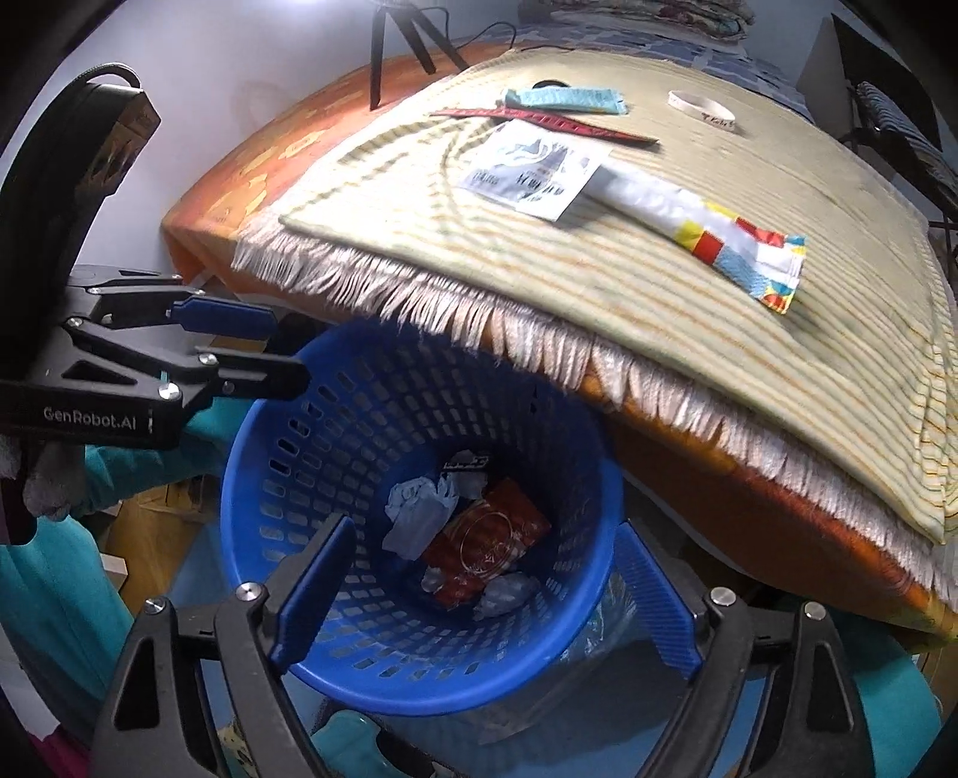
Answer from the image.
nearer of the blue basket near (x=390, y=403) and the red wrapper near (x=477, y=547): the blue basket
approx. length of the red wrapper near (x=477, y=547): 12.6 centimeters
straight-line distance the red wrapper near (x=477, y=547) to the blue basket near (x=390, y=403): 18.5 centimeters
